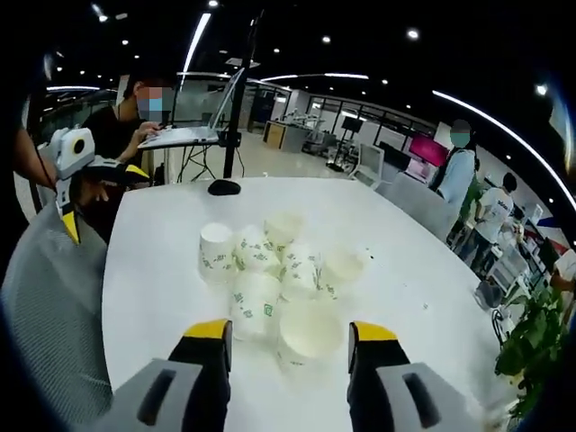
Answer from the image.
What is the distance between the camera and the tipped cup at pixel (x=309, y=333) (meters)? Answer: 0.18 m.
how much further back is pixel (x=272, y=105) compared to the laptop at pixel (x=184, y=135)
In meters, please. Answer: 4.75 m.
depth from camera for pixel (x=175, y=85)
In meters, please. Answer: 3.80 m.
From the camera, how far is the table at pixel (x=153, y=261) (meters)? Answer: 0.29 m.
